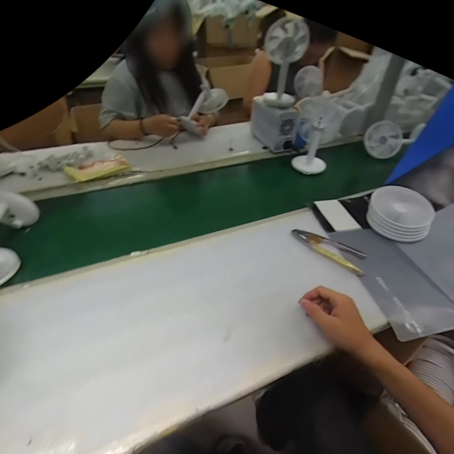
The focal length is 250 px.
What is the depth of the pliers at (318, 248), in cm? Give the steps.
Edge pixels: (291, 232), (363, 273)
Actual size across the line of sight ≈ 18.9 cm
Size in pixels = √((363 - 291)² + (273 - 232)²) = 83 px
Depth = focal length · actual size / size in pixels = 250 · 18.9 / 83 = 56.9 cm
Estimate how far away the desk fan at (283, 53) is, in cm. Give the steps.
Edge pixels: (308, 29), (273, 101)
Actual size across the line of sight ≈ 26.6 cm
Size in pixels = √((308 - 273)² + (101 - 29)²) = 80 px
Depth = focal length · actual size / size in pixels = 250 · 26.6 / 80 = 83.1 cm
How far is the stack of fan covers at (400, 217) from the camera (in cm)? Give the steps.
Edge pixels: (366, 214), (435, 214)
Actual size across the line of sight ≈ 16.5 cm
Size in pixels = 435 - 366 = 69 px
Depth = focal length · actual size / size in pixels = 250 · 16.5 / 69 = 59.8 cm
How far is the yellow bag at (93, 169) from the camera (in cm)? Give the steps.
Edge pixels: (68, 175), (129, 163)
Actual size across the line of sight ≈ 20.3 cm
Size in pixels = √((129 - 68)² + (175 - 163)²) = 62 px
Depth = focal length · actual size / size in pixels = 250 · 20.3 / 62 = 81.9 cm
